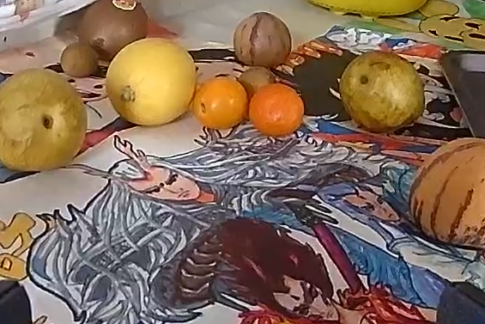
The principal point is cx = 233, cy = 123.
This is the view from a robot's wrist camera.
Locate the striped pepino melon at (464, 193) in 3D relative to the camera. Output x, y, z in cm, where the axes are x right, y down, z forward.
(10.5, 2.8, 27.4)

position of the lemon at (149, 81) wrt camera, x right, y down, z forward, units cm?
(-4.9, -3.0, 36.7)

